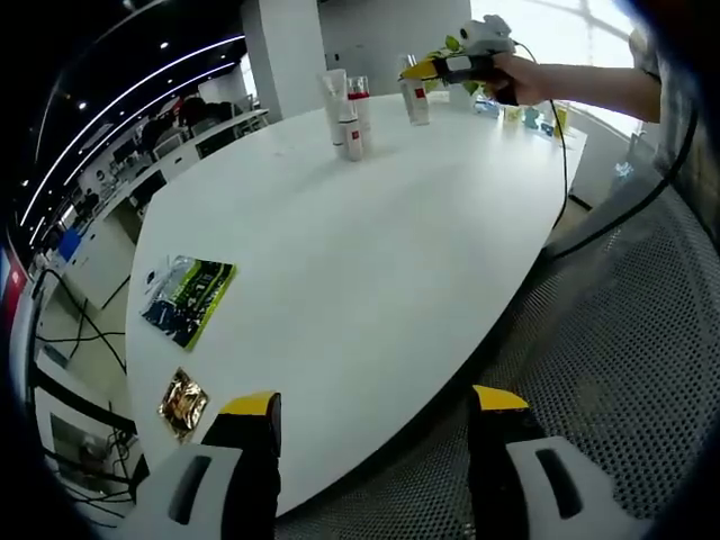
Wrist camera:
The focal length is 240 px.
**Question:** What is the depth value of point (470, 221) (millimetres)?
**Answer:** Approx. 262 millimetres.

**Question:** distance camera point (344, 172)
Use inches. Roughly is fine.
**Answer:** Approx. 15 inches.

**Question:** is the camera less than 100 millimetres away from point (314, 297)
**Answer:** No.

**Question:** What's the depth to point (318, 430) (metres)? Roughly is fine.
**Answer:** Approx. 0.14 metres.

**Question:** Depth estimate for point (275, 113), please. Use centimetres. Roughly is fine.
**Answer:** Approx. 205 centimetres.

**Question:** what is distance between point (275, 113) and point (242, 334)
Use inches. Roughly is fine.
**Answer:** Approx. 115 inches.

